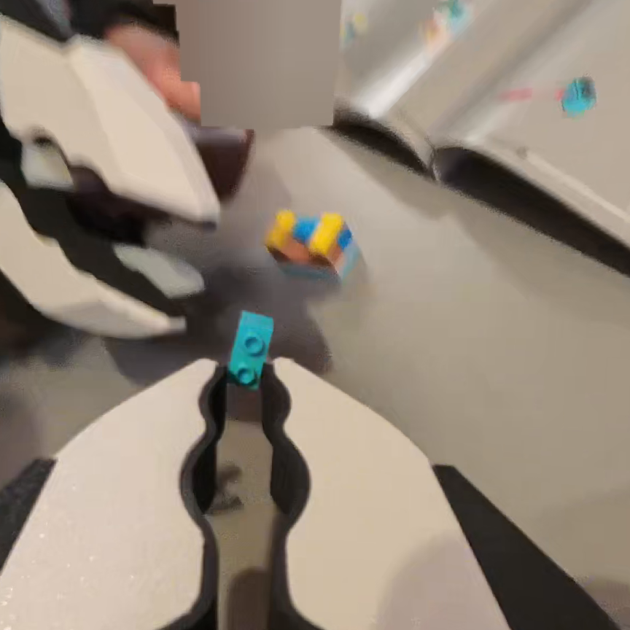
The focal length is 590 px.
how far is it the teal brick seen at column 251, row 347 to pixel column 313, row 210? About 15.3 cm.
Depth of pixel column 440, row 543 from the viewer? About 8.0 cm.
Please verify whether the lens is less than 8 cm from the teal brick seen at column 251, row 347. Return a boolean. False
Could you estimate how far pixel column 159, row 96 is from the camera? About 15.0 cm.
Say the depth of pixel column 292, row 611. About 6.7 cm.
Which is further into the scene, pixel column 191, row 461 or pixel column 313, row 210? Pixel column 313, row 210.
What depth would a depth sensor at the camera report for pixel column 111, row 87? About 14.3 cm.
